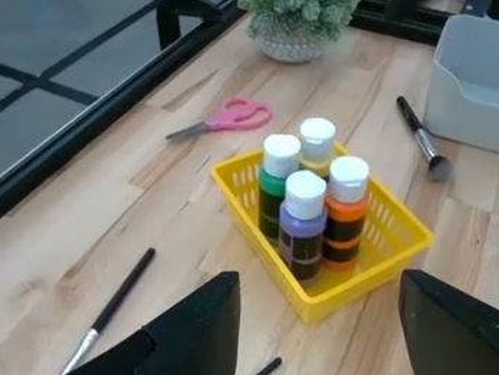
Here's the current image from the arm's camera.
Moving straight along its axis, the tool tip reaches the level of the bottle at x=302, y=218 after 7.7 inches.
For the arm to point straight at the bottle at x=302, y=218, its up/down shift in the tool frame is 2.1 inches down.
